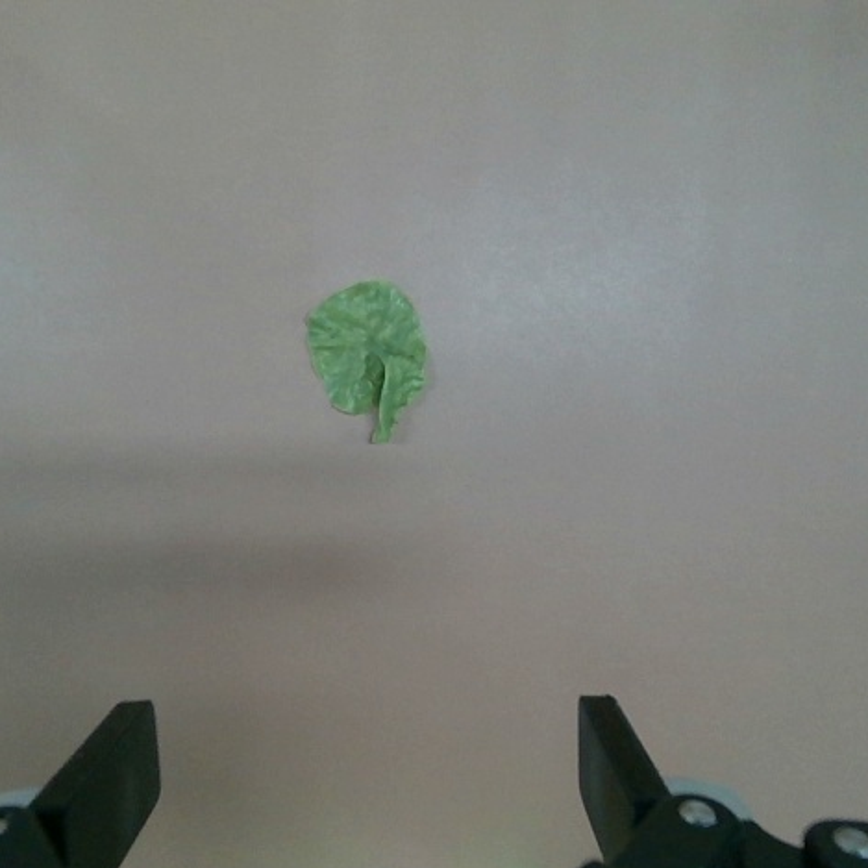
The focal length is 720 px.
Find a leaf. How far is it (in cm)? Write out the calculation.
Position in the image: (365, 337)
Edge pixels: (340, 291), (401, 412)
Size in pixels = √((401 - 340)² + (412 - 291)²) = 136 px
Real size ≈ 11.7 cm
Depth = focal length × real size / size in pixels = 720 × 11.7 / 136 = 61.9 cm
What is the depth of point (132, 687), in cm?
67.1
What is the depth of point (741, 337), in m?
0.62
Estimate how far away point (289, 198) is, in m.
0.61
